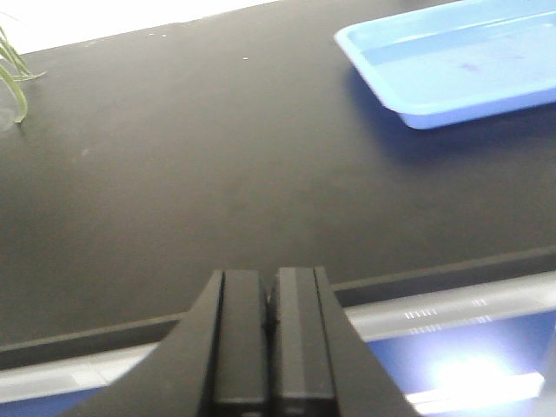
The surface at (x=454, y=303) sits 28.4 centimetres from the camera.
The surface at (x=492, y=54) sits 48.2 centimetres from the camera.
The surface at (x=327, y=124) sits 42.7 centimetres from the camera.
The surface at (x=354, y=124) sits 41.7 centimetres from the camera.
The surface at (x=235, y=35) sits 70.0 centimetres from the camera.
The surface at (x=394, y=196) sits 32.7 centimetres from the camera.
